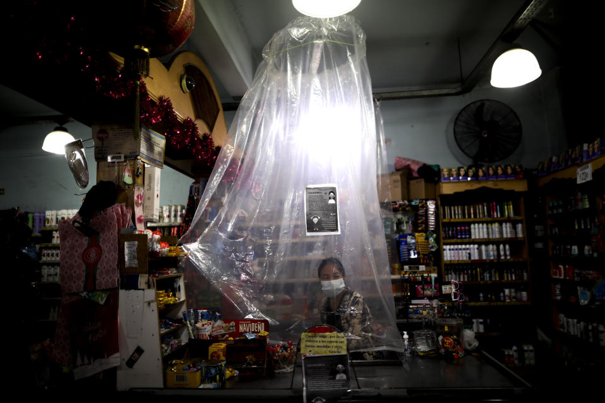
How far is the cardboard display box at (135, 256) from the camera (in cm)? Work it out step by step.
Edges: (133, 232), (133, 274)
Physical size ~ 23.5 cm
Apparent size = 274 - 232 = 42 px
Focal length ~ 340 px
Distance from the camera = focal length * physical size / apparent size = 340 * 23.5 / 42 = 190.2 cm
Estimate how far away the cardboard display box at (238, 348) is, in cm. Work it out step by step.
Edges: (189, 347), (267, 347)
Physical size ~ 38.4 cm
Apparent size = 267 - 189 = 78 px
Distance from the camera = focal length * physical size / apparent size = 340 * 38.4 / 78 = 167.4 cm
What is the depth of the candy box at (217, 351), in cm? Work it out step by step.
Edges: (208, 351), (226, 351)
Physical size ~ 8.9 cm
Apparent size = 226 - 208 = 18 px
Distance from the camera = focal length * physical size / apparent size = 340 * 8.9 / 18 = 168.1 cm
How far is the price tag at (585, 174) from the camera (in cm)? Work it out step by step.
Edges: (584, 165), (584, 183)
Physical size ~ 20.8 cm
Apparent size = 183 - 165 = 18 px
Distance from the camera = focal length * physical size / apparent size = 340 * 20.8 / 18 = 392.9 cm
